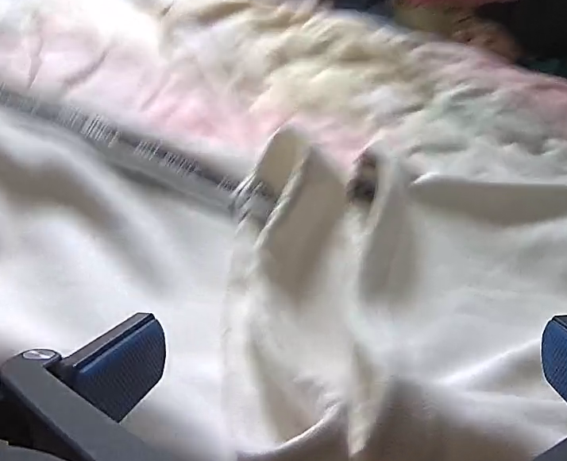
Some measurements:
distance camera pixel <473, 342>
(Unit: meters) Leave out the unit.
0.264
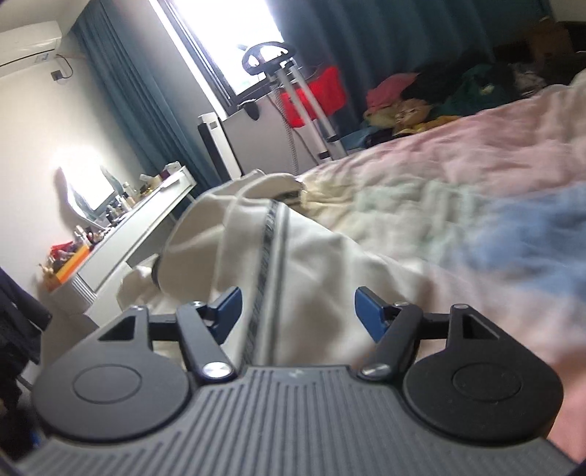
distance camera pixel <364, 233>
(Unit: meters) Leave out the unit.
0.390
